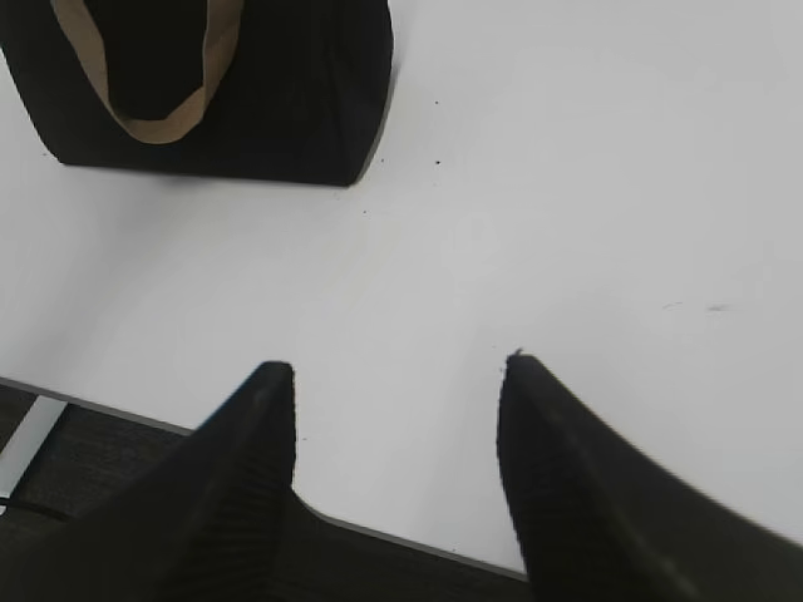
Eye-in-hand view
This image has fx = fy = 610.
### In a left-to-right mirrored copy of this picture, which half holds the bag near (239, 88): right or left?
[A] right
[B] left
[A]

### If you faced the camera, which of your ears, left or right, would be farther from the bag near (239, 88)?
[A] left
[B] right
[A]

